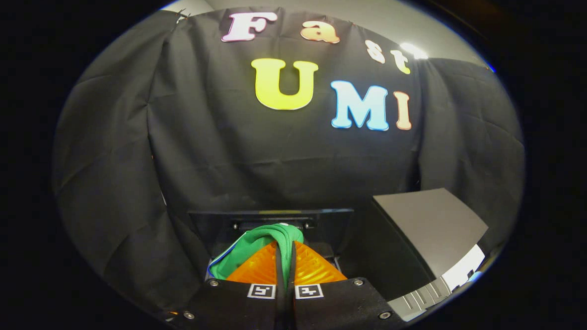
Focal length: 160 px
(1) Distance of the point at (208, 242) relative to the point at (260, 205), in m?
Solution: 0.500 m
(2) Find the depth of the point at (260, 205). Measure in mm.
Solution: 814 mm
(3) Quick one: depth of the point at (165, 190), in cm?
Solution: 55.9 cm
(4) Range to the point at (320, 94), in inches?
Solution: 29.0 in
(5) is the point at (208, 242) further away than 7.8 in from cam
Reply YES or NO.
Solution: YES
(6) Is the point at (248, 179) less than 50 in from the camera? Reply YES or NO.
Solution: YES
